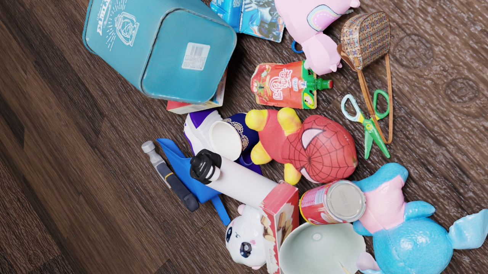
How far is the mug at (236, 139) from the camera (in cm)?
72.7
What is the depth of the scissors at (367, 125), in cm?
58.4
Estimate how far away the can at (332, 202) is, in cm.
58.8
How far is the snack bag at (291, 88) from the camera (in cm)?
63.7
